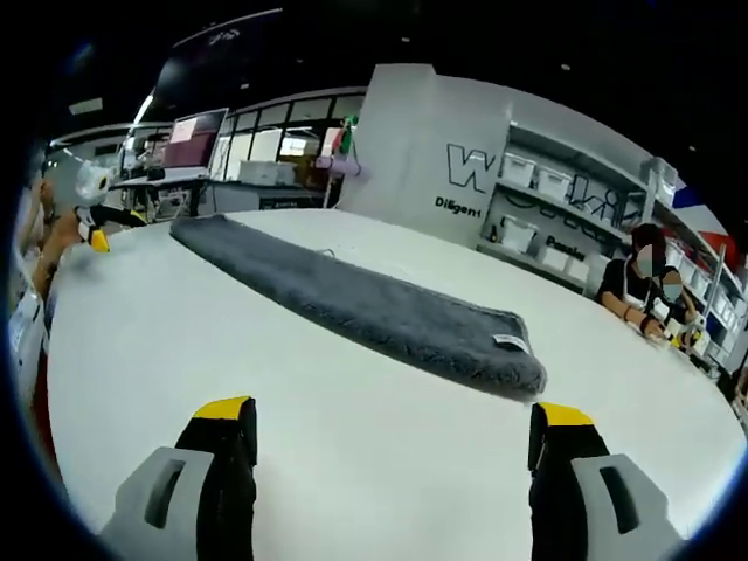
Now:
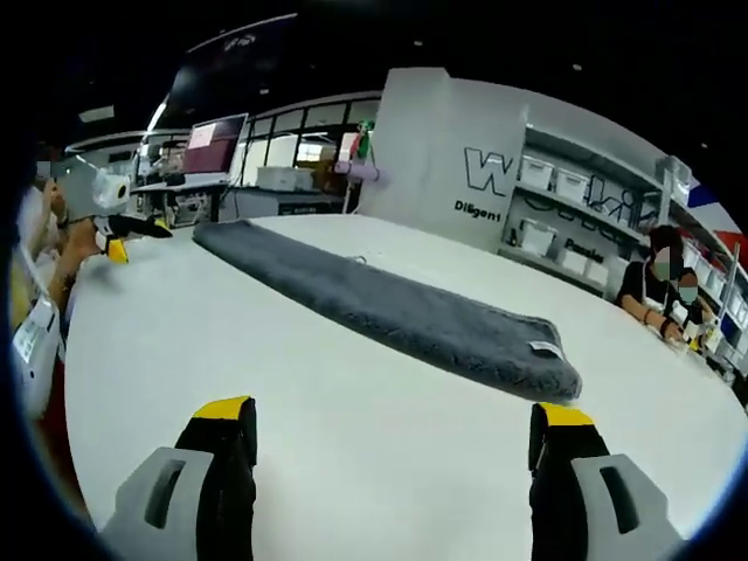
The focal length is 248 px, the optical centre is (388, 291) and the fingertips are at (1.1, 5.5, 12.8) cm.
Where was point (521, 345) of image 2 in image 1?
[484, 338]
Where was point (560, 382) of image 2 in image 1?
[522, 375]
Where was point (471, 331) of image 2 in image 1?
[431, 323]
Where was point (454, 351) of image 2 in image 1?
[407, 341]
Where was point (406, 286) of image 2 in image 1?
[368, 278]
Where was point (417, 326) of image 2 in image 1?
[372, 317]
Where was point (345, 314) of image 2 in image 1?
[303, 305]
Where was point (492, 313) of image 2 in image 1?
[456, 306]
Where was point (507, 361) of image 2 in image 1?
[464, 353]
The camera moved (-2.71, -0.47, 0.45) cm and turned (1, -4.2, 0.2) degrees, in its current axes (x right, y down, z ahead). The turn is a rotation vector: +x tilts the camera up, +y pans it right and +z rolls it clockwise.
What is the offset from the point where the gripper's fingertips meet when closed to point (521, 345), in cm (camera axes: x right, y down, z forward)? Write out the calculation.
Match in image 1: (484, 338)
Lens distortion: too large to triangulate
Depth: about 26.9 cm
Right of the camera: about 16.5 cm
Down from the camera: about 6.7 cm
From the fingertips = (right, down, depth) - fingertips = (16.5, 6.7, 26.9) - (1.1, 5.5, 12.8) = (15.4, 1.2, 14.1) cm
Between the fingers? no
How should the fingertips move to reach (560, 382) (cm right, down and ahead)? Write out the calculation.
Match in image 1: (522, 375)
Lens distortion: too large to triangulate
Depth: about 19.2 cm
Right of the camera: about 17.3 cm
Down from the camera: about 9.1 cm
From the fingertips = (right, down, depth) - fingertips = (17.3, 9.1, 19.2) - (1.1, 5.5, 12.8) = (16.2, 3.6, 6.4) cm
Between the fingers? no
